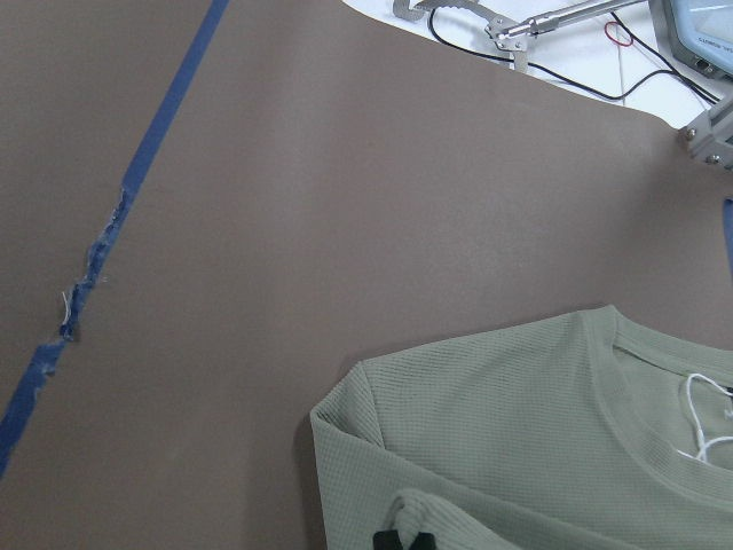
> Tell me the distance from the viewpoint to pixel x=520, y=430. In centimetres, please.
About 28.1 cm
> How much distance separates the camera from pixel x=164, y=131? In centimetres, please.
About 30.0 cm
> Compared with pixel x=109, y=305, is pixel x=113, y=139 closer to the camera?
No
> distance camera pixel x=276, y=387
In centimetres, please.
About 25.6 cm
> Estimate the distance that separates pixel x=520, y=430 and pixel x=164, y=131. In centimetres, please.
About 25.5 cm
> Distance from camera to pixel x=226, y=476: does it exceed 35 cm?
No
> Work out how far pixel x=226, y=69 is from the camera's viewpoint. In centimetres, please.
About 33.1 cm
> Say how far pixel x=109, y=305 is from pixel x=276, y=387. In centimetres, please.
About 8.8 cm
